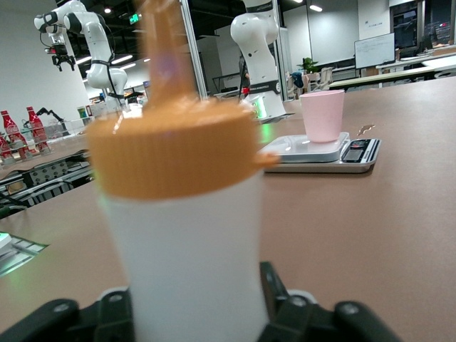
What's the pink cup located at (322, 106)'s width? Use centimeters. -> ~6.4cm
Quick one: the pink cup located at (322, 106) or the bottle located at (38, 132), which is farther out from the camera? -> the bottle
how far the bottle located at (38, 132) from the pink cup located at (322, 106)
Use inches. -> ~60.1in
